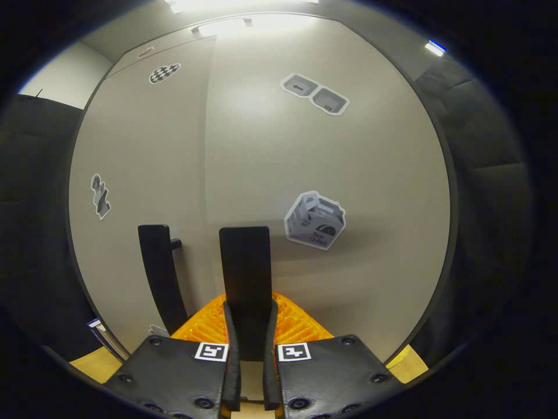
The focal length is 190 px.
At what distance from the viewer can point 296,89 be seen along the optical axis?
13.4cm

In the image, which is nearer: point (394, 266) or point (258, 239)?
point (258, 239)

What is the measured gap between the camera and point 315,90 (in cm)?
13.4

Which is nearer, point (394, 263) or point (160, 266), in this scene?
point (160, 266)

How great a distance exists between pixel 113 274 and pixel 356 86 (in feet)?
1.12

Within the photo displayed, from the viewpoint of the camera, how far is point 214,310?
9.7 centimetres

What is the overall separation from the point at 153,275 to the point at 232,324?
0.229ft

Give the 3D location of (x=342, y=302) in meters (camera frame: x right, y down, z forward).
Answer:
(0.057, 0.089, 0.136)

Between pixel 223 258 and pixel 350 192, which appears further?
pixel 350 192

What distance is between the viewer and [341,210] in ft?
0.44

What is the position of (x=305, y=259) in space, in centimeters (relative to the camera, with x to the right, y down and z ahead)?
(2.1, 4.2, 13.6)

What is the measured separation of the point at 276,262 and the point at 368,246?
7.4 centimetres

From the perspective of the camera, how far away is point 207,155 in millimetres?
133

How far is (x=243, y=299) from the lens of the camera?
4.11 inches

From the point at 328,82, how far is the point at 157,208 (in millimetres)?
204

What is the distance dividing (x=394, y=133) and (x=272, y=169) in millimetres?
121

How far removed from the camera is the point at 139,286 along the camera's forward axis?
5.35 inches

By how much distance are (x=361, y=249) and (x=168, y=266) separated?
144 millimetres

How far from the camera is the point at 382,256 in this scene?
135 millimetres

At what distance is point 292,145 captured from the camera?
13.5 centimetres

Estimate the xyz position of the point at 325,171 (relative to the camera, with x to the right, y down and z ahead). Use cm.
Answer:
(3.5, -3.2, 13.5)
